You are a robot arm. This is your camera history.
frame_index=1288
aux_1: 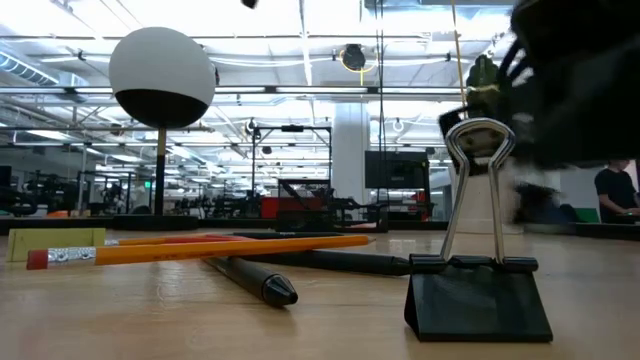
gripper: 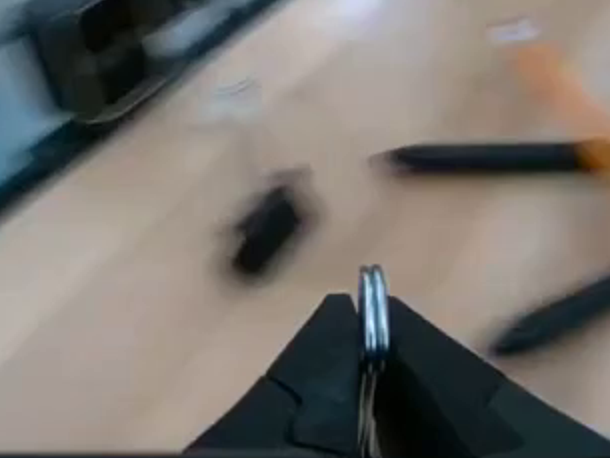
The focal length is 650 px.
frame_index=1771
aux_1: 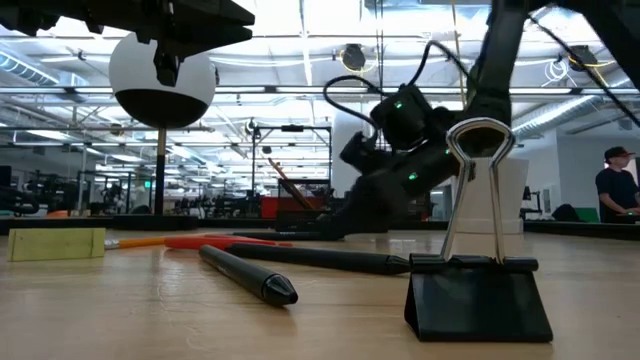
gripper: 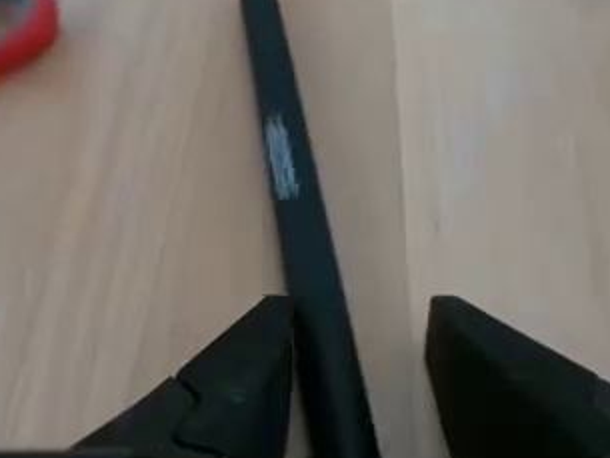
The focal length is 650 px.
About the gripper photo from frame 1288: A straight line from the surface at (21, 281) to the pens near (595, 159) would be 19.0 cm long.
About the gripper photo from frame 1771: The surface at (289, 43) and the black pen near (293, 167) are 3.6 cm apart.
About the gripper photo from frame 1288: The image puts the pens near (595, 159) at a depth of 21.8 cm.
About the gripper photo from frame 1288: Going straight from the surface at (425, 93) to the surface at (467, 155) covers 4.9 cm.
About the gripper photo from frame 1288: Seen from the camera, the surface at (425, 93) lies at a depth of 25.8 cm.
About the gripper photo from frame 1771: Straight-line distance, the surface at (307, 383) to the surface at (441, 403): 1.9 cm.
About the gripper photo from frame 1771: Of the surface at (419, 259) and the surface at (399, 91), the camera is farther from the surface at (399, 91).
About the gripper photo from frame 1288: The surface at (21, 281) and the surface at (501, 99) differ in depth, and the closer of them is the surface at (21, 281).
